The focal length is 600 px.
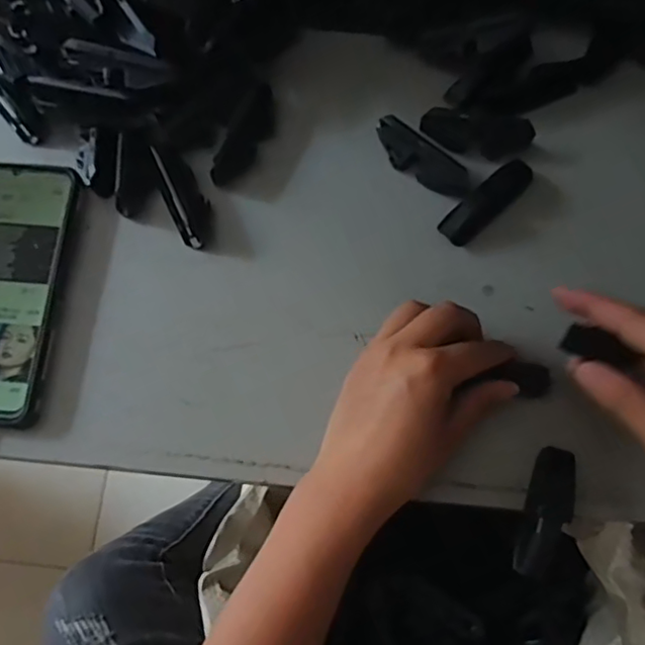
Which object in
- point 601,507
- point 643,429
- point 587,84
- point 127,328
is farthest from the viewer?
point 587,84

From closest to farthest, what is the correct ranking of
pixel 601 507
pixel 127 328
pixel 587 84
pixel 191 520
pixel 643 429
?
1. pixel 643 429
2. pixel 601 507
3. pixel 127 328
4. pixel 587 84
5. pixel 191 520

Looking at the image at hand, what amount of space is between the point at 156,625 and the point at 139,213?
0.32 metres

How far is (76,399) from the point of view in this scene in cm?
36.7

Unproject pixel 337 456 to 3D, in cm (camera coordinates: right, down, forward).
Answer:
(0.8, 7.2, 31.2)

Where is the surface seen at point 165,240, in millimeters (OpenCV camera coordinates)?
(-101, -51, 401)

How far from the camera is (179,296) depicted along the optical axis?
0.39 m

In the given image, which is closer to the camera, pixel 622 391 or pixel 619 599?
pixel 622 391

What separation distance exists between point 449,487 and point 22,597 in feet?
2.46

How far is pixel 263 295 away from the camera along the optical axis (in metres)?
0.39

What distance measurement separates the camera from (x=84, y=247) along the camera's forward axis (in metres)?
0.40

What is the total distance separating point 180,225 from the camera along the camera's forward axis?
401 millimetres

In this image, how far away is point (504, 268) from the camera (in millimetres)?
391

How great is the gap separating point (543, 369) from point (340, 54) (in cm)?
26.0

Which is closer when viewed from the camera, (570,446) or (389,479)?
(389,479)

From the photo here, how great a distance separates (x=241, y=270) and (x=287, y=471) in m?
0.13

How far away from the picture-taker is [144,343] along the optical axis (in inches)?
14.82

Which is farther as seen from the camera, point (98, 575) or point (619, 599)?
point (98, 575)

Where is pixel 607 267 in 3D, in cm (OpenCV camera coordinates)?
(18.5, -3.4, 39.6)

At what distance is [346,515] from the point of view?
295 mm

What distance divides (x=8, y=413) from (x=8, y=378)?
0.072ft

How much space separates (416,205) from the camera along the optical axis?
407 millimetres

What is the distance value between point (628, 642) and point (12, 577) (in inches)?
31.06
